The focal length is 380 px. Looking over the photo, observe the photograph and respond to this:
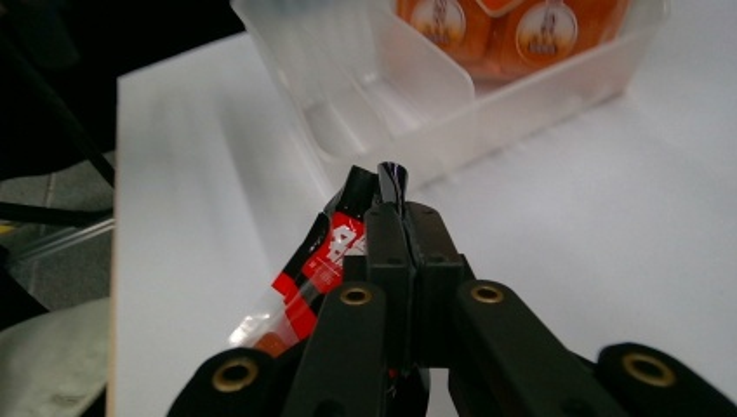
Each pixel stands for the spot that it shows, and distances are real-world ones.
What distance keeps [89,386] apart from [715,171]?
1.329 feet

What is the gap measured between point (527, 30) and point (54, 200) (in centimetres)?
161.0

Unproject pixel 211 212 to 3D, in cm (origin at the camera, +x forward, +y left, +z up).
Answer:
(24.5, 10.2, -0.3)

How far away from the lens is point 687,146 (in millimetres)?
217

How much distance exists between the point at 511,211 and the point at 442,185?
0.043 metres

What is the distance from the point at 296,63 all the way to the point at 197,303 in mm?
176

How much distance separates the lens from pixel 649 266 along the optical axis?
17.6 cm

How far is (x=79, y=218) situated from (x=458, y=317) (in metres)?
1.428

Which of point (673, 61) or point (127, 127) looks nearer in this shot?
point (673, 61)

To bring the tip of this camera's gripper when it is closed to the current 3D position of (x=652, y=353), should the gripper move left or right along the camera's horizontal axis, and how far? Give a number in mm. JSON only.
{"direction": "right", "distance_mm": 34}

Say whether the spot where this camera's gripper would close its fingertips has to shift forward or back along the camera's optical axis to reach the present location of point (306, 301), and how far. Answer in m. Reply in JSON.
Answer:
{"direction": "forward", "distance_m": 0.055}

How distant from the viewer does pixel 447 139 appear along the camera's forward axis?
201mm

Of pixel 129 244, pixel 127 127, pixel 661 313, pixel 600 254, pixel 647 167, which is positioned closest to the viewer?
pixel 661 313

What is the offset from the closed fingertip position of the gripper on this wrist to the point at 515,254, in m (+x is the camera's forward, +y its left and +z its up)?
(0.079, -0.066, -0.017)

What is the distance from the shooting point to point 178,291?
0.694 feet

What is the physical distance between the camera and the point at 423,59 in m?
0.229

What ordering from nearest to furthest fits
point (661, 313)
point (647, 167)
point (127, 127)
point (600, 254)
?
point (661, 313)
point (600, 254)
point (647, 167)
point (127, 127)

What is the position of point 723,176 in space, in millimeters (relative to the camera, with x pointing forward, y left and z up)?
(201, -191, 17)

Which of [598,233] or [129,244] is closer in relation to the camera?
[598,233]

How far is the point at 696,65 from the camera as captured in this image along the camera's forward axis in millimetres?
260

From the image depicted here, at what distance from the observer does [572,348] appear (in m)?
0.160

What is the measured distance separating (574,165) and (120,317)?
10.71 inches

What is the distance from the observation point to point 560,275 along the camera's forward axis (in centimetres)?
18.1

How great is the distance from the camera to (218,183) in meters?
0.263

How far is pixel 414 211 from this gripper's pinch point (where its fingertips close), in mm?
9

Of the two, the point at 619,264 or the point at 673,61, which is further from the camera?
the point at 673,61

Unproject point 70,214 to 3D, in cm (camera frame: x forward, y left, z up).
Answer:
(114.6, 91.0, -1.9)
